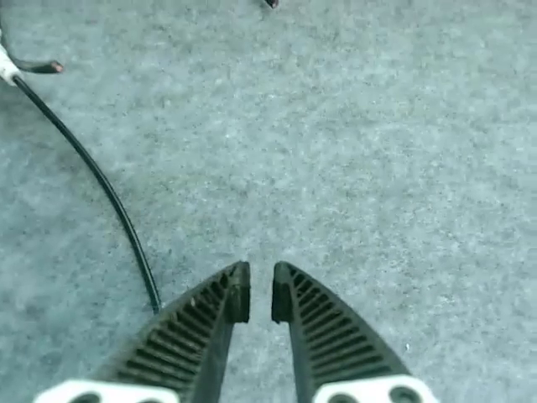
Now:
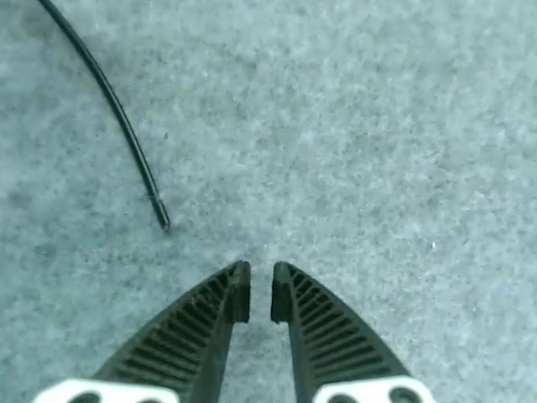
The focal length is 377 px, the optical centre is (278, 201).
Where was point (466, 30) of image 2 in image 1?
[417, 163]
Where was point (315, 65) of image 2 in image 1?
[296, 191]
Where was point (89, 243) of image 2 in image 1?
[93, 352]
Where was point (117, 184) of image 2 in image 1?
[124, 295]
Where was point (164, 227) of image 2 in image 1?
hidden
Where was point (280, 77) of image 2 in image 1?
[267, 202]
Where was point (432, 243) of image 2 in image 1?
[406, 346]
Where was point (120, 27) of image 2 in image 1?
[137, 163]
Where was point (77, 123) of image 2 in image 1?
[93, 242]
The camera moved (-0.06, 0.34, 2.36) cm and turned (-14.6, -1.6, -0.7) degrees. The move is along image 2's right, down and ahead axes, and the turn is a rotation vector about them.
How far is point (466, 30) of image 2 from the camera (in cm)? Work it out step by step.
In image 1: (417, 163)
Lens distortion: small
Without the rotation = (417, 163) rotated by (14.6, 1.6, 0.7) degrees = (439, 62)
Shift in y = 62 − 30 = 32 px
Pixels from centre = 62 − 201 = -139 px
Depth = (focal length × move down − pixels from centre × move ahead) ÷ shift = (377 × 0.34 − (-139) × 2.36) ÷ 32 = (128.18 − (-328.04)) ÷ 32 = 456.22 ÷ 32 = 14.3 cm
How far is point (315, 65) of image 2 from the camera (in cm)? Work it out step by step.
In image 1: (296, 191)
Lens distortion: small
Without the rotation = (296, 191) rotated by (14.6, 1.6, 0.7) degrees = (308, 92)
Shift in y = 92 − 65 = 27 px
Pixels from centre = 92 − 201 = -109 px
Depth = (focal length × move down − pixels from centre × move ahead) ÷ shift = (377 × 0.34 − (-109) × 2.36) ÷ 27 = (128.18 − (-257.24)) ÷ 27 = 385.42 ÷ 27 = 14.3 cm
